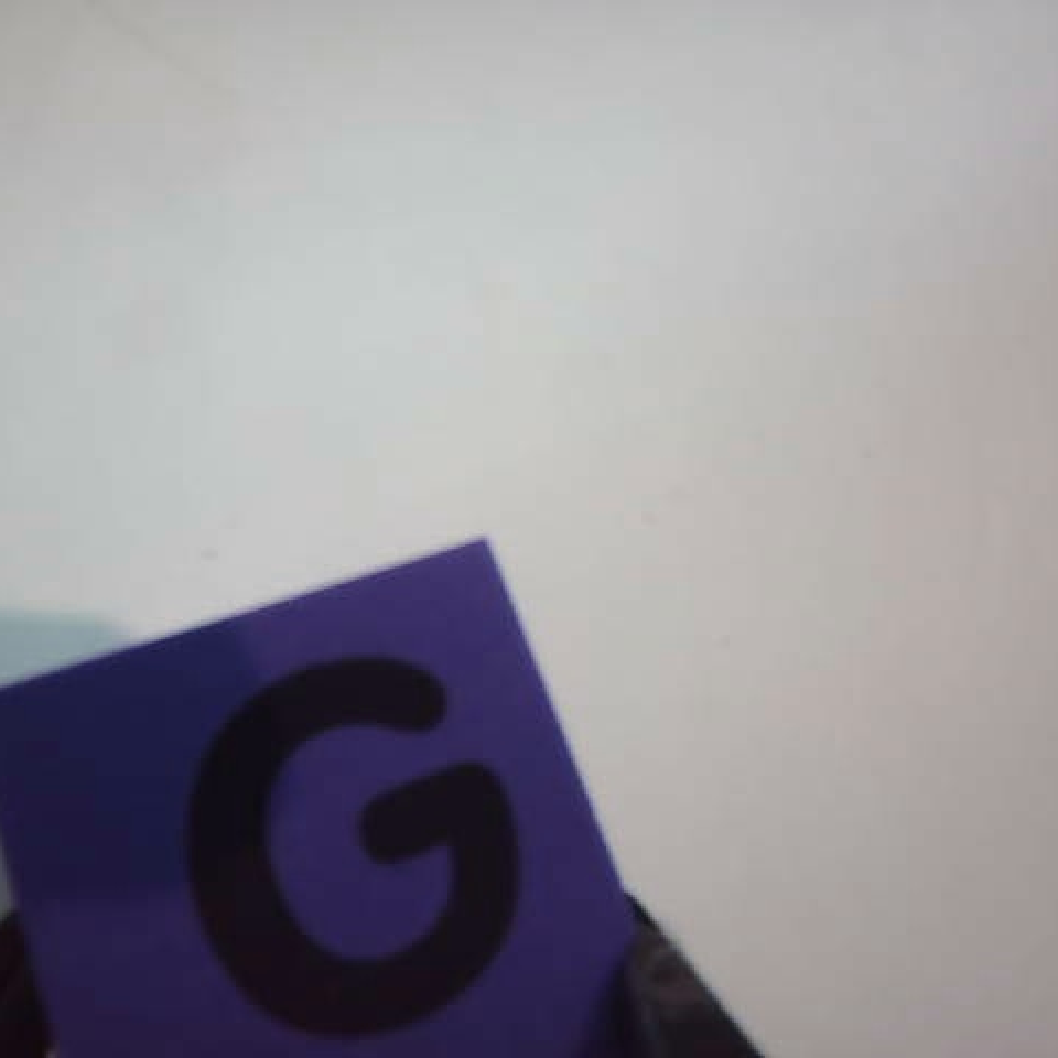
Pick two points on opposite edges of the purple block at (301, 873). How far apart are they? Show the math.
Physical size ≈ 4.8 cm
Endpoints: (34, 956), (580, 788)
Size in pixels = √((580 - 34)² + (956 - 788)²) = 571 px
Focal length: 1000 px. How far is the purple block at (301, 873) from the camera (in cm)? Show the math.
Distance = focal length × physical size / size in pixels = 1000 × 4.8 / 571 = 8.4 cm
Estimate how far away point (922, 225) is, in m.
0.20
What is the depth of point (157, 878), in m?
0.08
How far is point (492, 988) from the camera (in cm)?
8.6
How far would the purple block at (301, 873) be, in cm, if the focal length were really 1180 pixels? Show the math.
Distance = focal length × physical size / size in pixels = 1180 × 4.8 / 571 = 9.9 cm
